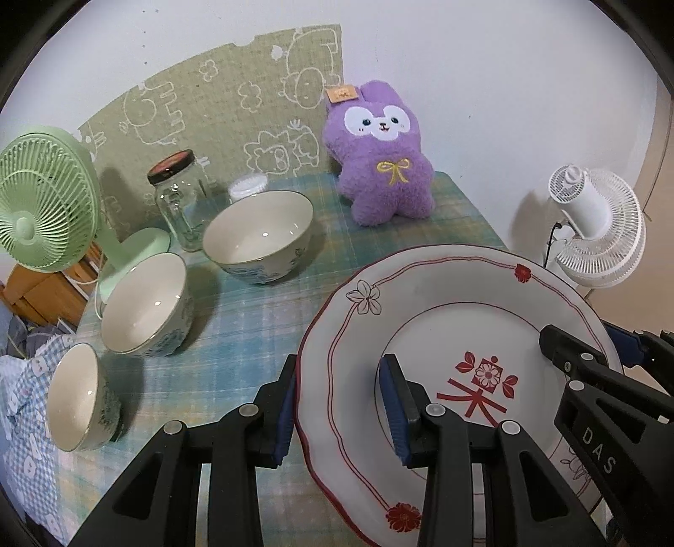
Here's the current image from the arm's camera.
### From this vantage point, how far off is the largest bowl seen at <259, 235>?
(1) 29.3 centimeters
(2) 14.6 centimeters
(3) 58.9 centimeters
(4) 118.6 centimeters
1

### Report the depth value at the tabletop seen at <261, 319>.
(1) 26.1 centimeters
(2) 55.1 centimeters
1

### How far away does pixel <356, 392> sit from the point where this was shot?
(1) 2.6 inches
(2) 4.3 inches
2

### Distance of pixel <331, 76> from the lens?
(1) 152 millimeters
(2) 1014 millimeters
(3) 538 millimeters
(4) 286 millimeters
4

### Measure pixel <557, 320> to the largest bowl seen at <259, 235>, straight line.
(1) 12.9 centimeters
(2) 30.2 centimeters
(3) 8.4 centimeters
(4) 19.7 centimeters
2

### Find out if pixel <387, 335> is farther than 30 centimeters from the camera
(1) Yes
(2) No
2

